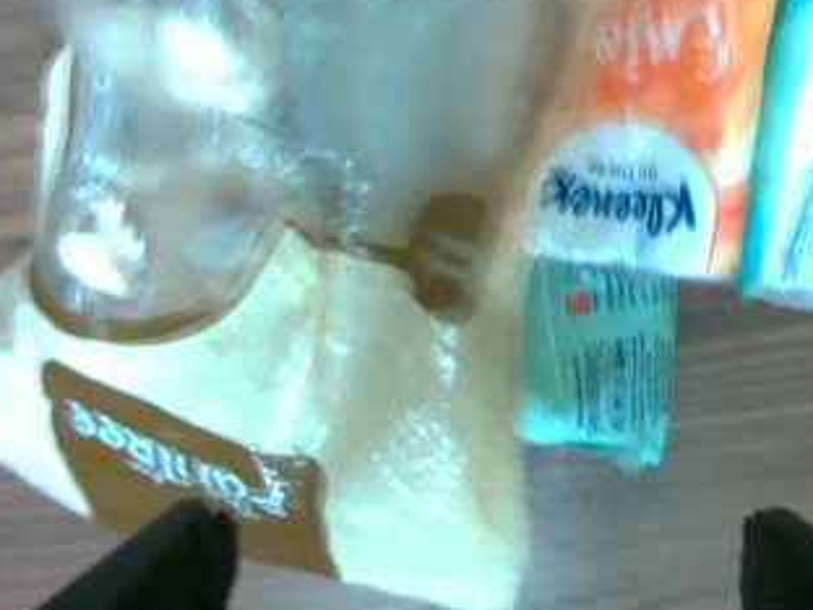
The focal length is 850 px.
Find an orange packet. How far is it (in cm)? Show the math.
Location: (644, 175)
Endpoints: (576, 43), (761, 74)
Size in pixels = √((761 - 576)² + (74 - 43)²) = 188 px
Actual size ≈ 3.3 cm
Distance = focal length × actual size / size in pixels = 850 × 3.3 / 188 = 14.9 cm
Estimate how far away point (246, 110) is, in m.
0.156
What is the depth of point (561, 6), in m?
0.149
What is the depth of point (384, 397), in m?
0.164
